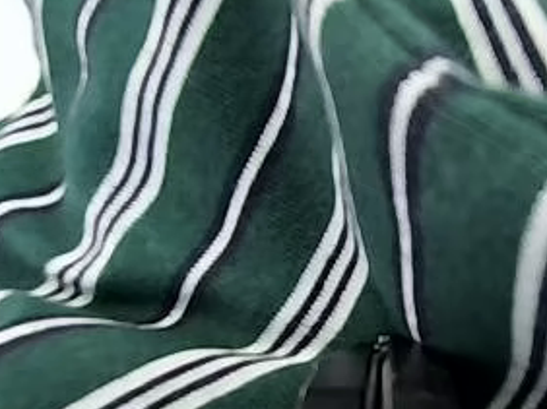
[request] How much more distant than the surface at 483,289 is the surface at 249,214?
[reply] 0.047m.
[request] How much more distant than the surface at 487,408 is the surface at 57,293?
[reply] 0.063m.
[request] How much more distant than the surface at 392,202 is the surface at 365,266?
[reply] 0.025m.
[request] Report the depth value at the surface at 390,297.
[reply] 0.088m.
